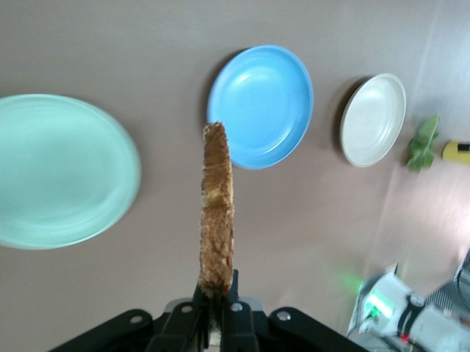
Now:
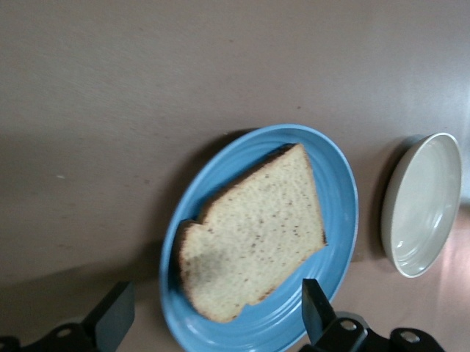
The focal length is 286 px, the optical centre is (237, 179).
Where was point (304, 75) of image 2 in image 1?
[295, 34]
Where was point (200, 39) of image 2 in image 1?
[245, 17]
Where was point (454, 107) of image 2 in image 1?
[408, 58]
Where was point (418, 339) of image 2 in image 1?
on the gripper
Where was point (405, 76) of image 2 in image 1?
[365, 36]
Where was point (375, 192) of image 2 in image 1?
[338, 108]
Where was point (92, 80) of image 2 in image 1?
[202, 35]
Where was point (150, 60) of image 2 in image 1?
[224, 27]
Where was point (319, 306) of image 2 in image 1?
on the gripper
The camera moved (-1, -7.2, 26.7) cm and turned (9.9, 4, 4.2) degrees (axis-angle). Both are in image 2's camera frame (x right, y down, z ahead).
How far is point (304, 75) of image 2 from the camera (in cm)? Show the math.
In image 1: (295, 34)
Lens distortion: small
Without the rotation = (295, 34) rotated by (-9.9, -4, -4.2) degrees = (263, 90)
Parallax in x = 263 − 304 = -41 px
Pixels from centre = 263 − 237 = 26 px
Depth = (focal length × move right − pixels from centre × move ahead) / parallax = (286 × (-1) − 26 × 26.7) / (-41) = (-286 − 694.2) / (-41) = -980.2 / (-41) = 23.9 cm
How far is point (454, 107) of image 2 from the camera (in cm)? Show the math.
In image 1: (408, 58)
Lens distortion: small
Without the rotation = (408, 58) rotated by (-9.9, -4, -4.2) degrees = (367, 106)
Parallax in x = 367 − 454 = -87 px
Pixels from centre = 367 − 237 = 130 px
Depth = (focal length × move right − pixels from centre × move ahead) / parallax = (286 × (-1) − 130 × 26.7) / (-87) = (-286 − 3471) / (-87) = -3757 / (-87) = 43.2 cm
